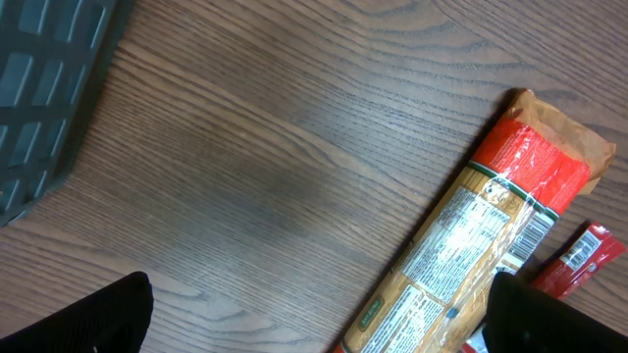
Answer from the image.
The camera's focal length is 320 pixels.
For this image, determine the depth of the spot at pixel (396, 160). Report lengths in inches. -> 10.1in
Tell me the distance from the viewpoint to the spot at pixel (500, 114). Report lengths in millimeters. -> 251mm
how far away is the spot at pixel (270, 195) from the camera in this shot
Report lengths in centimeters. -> 25.7cm
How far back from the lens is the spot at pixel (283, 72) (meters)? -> 0.240m
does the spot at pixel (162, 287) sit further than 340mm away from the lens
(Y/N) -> N
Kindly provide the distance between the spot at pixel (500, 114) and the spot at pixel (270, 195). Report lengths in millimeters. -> 195mm
